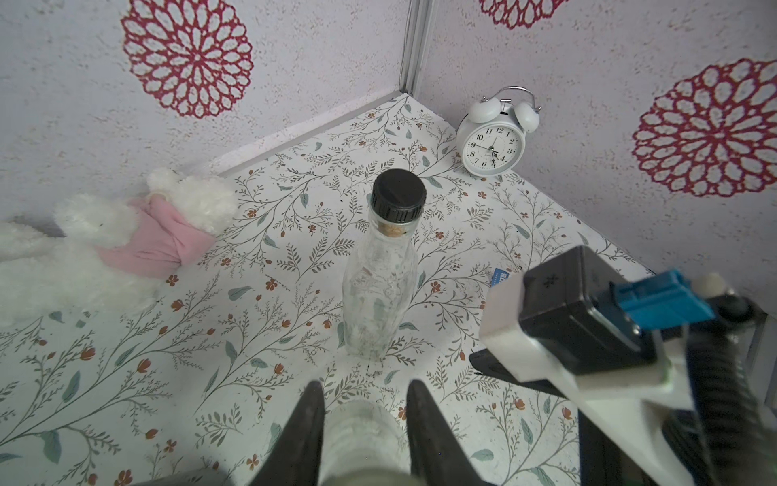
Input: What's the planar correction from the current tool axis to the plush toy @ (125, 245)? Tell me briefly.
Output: Go 0.257 m left and 0.046 m down.
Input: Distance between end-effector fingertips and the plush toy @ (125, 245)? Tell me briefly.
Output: Distance is 0.324 m.
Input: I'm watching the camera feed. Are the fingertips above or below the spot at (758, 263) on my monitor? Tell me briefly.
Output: The fingertips appear below the spot at (758, 263) in the shot.
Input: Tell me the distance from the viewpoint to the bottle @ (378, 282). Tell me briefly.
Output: About 0.196 m from the camera.
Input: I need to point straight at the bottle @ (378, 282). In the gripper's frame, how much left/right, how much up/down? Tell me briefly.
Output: Move 0.006 m right and 0.026 m down.
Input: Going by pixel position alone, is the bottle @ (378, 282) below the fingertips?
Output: No.
